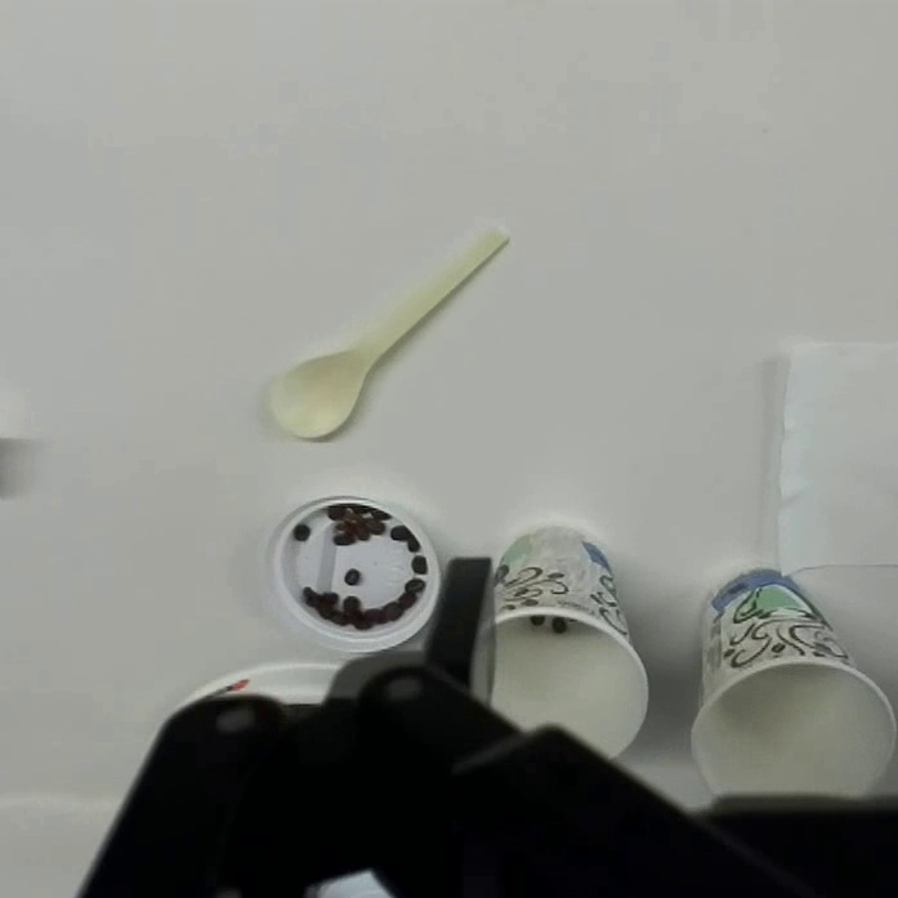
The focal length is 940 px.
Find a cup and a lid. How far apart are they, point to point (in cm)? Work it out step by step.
Cup: pixel (792, 726), depth ~ 43.6 cm
Lid: pixel (352, 552), depth ~ 50.4 cm
Gap in the image plane ~ 23.1 cm
Depth gap = 50.4 - 43.6 = 6.8 cm
Total distance = sqrt(gap in the image plane**2 + depth gap**2) = sqrt(23.1**2 + 6.8**2) = 24.1 cm
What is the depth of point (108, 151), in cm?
43.3
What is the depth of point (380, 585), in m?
0.510
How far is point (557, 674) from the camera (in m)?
0.465
